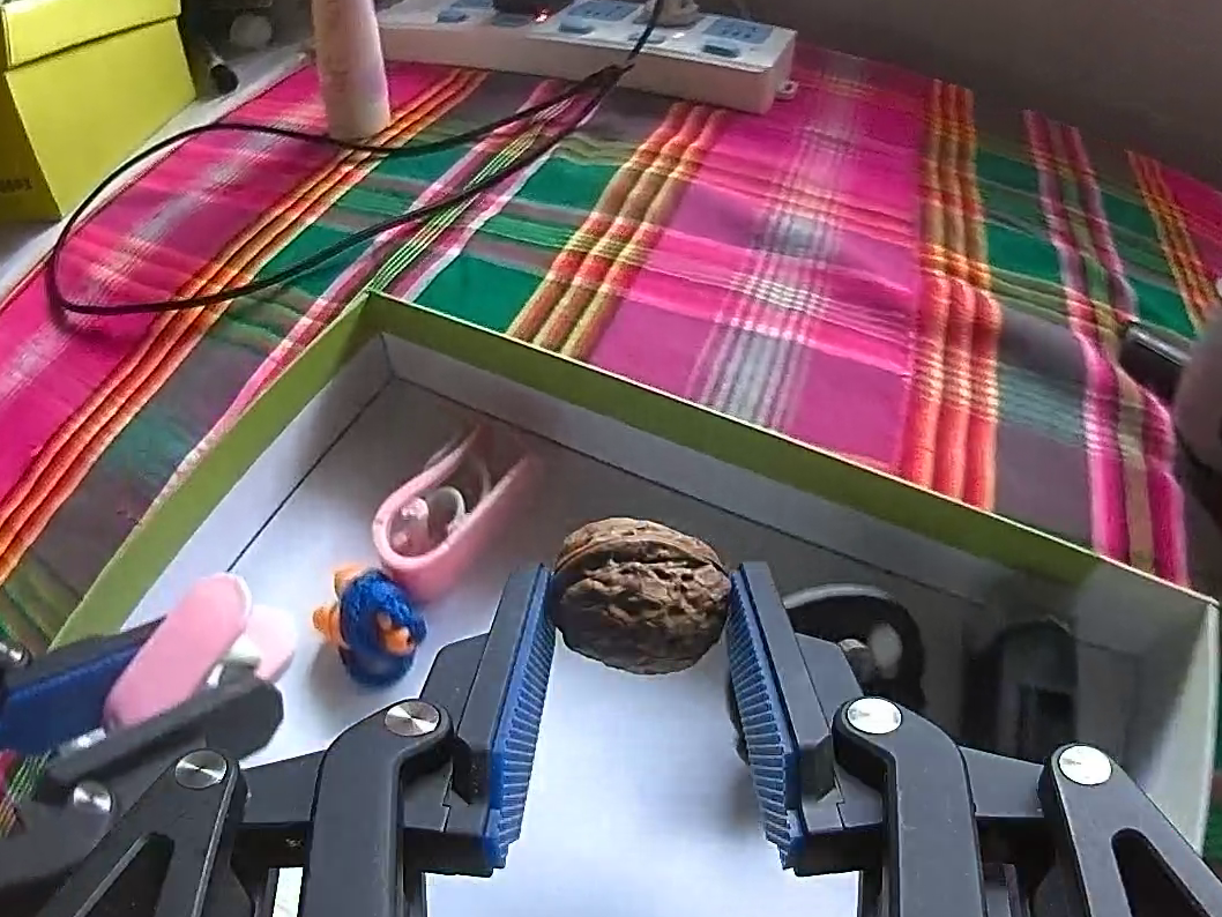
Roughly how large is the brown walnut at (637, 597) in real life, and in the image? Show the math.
Actual span ≈ 2.8 cm
Edge pixels: (554, 597), (728, 597)
Span in pixels = 728 - 554 = 174 px
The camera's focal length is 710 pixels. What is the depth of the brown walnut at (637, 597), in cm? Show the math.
Distance = focal length * actual span / span in pixels = 710 * 2.8 / 174 = 11.4 cm
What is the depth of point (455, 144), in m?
0.310
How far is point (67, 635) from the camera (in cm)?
11.6
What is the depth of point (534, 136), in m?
0.313
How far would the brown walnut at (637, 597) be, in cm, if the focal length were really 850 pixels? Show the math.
Distance = focal length * actual span / span in pixels = 850 * 2.8 / 174 = 13.7 cm
